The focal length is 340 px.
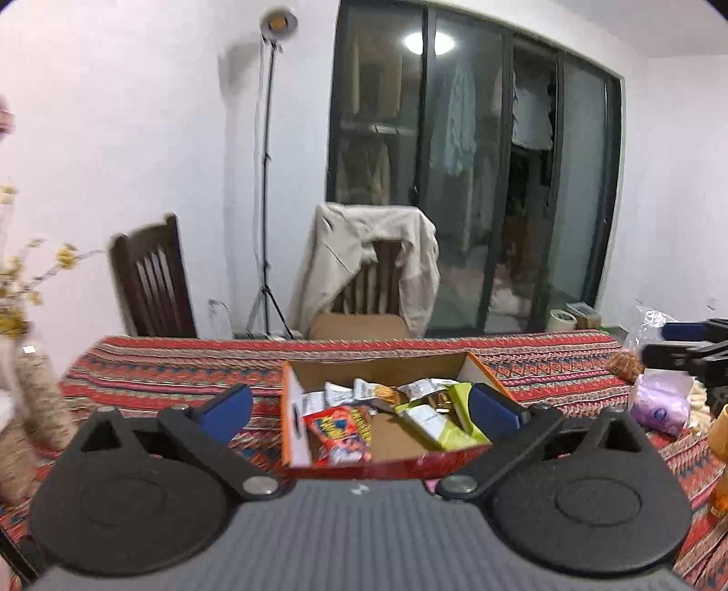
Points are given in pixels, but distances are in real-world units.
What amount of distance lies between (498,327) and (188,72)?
2599 mm

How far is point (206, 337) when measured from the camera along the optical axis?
1.532 m

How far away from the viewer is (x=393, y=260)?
1.375 meters

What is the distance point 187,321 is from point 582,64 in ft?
10.152

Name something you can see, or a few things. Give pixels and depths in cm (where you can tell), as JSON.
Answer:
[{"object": "patterned tablecloth", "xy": [181, 358], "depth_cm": 61.8}, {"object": "jacket-draped chair", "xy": [373, 263], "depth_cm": 137.8}, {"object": "red packet", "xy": [339, 430], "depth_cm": 44.3}, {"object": "orange cardboard box", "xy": [291, 423], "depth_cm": 41.2}, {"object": "pink tissue pack", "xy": [659, 400]}, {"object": "amber glass", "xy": [721, 431]}]

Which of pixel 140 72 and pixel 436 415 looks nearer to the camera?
pixel 436 415

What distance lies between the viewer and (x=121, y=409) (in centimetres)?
44.8

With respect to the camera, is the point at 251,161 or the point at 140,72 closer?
the point at 140,72

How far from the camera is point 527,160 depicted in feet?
9.637

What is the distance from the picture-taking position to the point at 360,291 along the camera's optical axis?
141.6 centimetres

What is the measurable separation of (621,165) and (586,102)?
0.597 m

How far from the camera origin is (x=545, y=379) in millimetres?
621

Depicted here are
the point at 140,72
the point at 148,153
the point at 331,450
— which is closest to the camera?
the point at 331,450

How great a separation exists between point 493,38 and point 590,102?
3.067 feet

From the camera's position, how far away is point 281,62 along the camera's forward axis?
4.921 ft

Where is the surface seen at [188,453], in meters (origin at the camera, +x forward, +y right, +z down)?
(0.070, -0.042, 0.037)

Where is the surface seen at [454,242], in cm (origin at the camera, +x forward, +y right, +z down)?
(258.1, 73.1, -47.8)

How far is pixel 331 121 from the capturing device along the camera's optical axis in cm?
174.8
